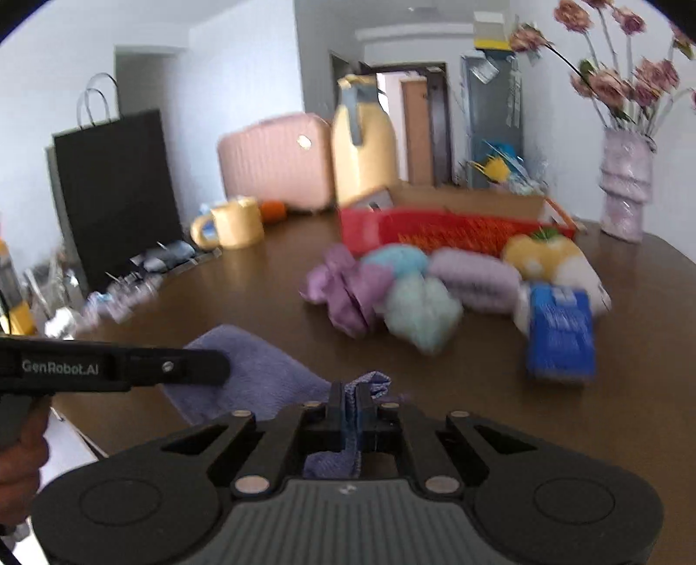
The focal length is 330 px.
In this image, which is closer: the surface at x=99, y=133 or the surface at x=202, y=177?
surface at x=99, y=133

Can you tell me whether the surface at x=271, y=491 or the surface at x=599, y=331 is closer to the camera?
surface at x=271, y=491

What's the distance from my viewpoint to the surface at x=295, y=83 (mm)? Leave out the unit.
2394

depth from camera for the surface at x=470, y=231
(Unit: mm) Leave out the unit.
384

camera to the surface at x=324, y=237 distance pls
(Unit: mm) Leave out the unit.
573

What's the straight distance from the surface at x=295, y=83 over to the surface at x=324, y=237 (mm)? Leave out the unit.
2716

